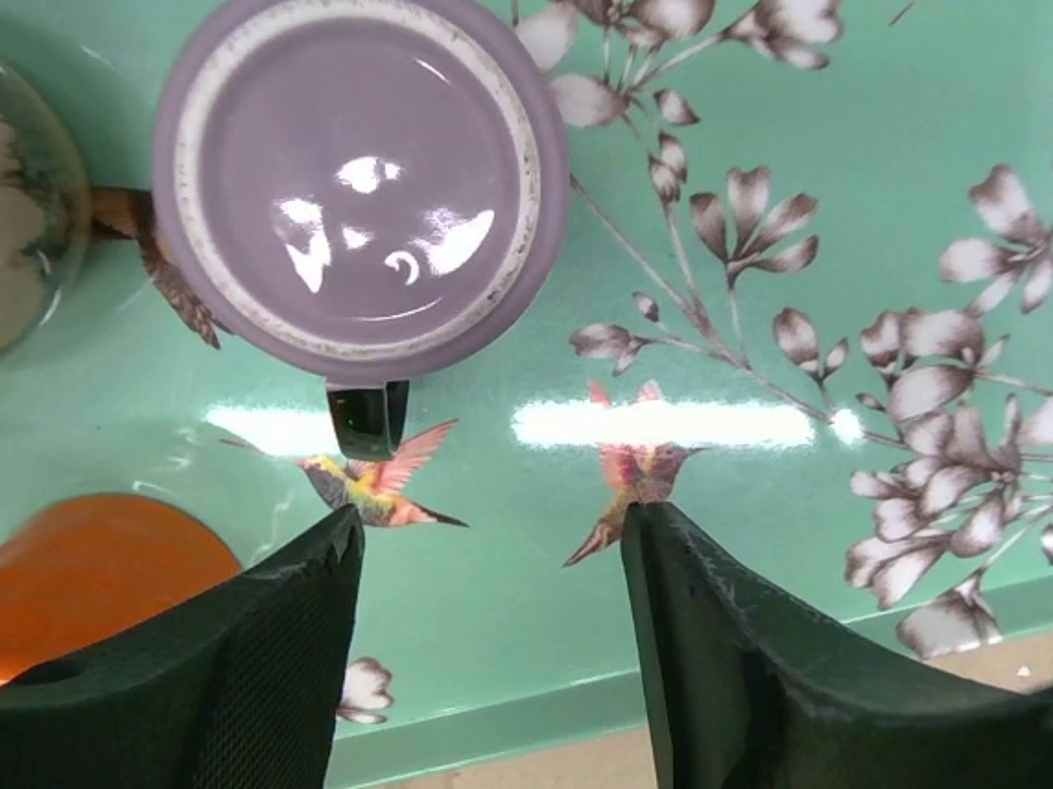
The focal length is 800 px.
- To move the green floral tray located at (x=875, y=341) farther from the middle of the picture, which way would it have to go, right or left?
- Right
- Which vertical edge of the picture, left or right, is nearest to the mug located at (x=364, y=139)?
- Left
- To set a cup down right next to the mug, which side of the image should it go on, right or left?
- Left
